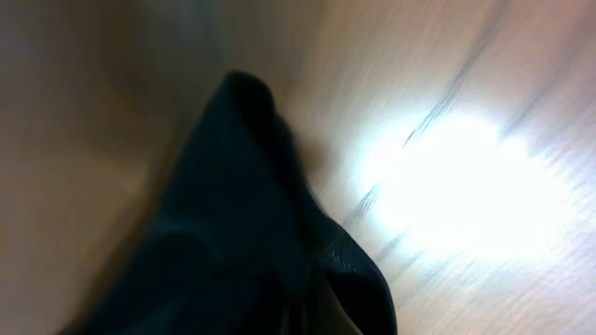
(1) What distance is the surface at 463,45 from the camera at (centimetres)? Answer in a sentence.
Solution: From where the picture was taken, the surface at 463,45 is about 10.1 cm away.
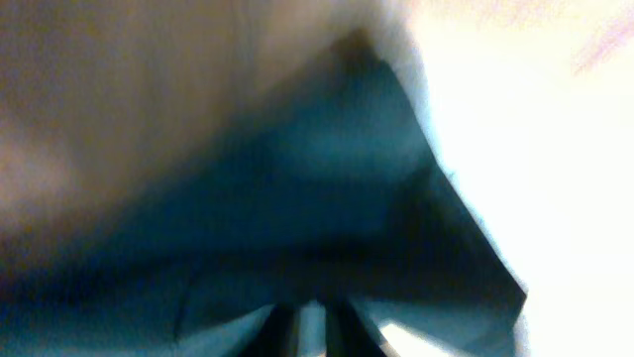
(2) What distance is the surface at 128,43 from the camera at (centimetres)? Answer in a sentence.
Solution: From where the picture was taken, the surface at 128,43 is about 6.8 cm away.
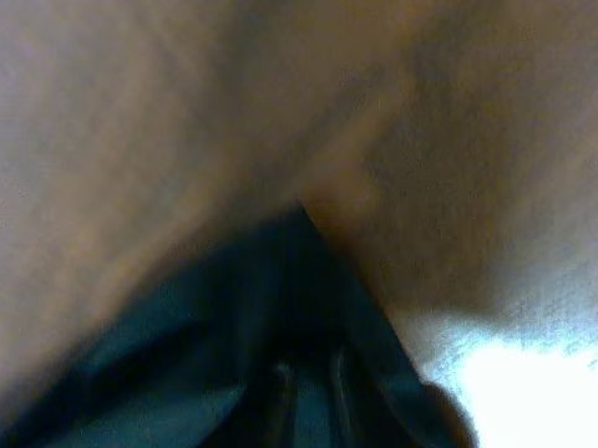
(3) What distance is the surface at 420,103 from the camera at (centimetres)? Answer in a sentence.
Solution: From where the picture was taken, the surface at 420,103 is about 8.1 cm away.
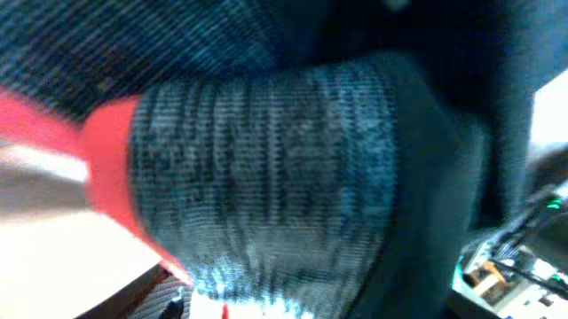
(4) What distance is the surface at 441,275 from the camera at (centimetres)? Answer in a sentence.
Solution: From where the picture was taken, the surface at 441,275 is about 6.0 cm away.
